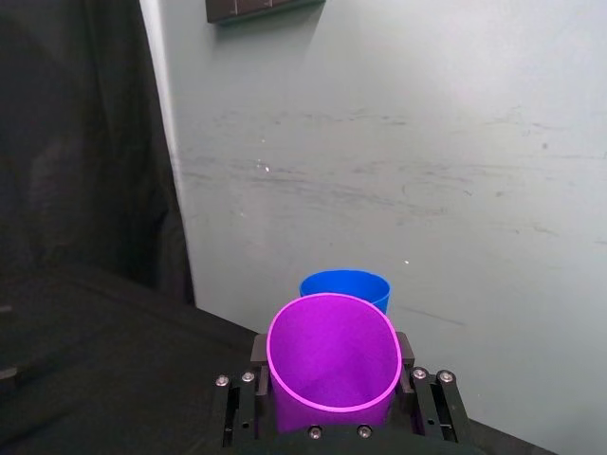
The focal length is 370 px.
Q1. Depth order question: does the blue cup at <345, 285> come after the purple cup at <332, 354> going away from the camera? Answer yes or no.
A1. Yes

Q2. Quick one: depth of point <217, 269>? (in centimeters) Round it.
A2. 101cm.

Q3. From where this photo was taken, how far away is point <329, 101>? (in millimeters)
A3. The camera is 676mm from point <329, 101>.

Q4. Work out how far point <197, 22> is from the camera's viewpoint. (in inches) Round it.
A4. Roughly 32in.

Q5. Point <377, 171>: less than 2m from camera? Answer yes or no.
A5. Yes

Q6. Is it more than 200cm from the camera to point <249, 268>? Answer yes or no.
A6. No

